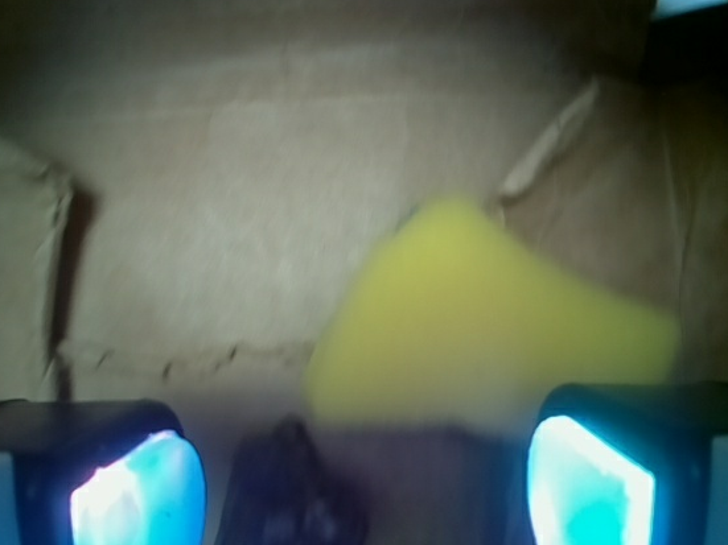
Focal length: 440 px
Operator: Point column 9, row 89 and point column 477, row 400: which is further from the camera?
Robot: point column 9, row 89
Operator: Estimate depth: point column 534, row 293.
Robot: about 7.1 cm
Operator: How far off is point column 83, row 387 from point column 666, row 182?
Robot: about 15.0 cm
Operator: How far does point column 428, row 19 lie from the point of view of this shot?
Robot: about 10.5 cm
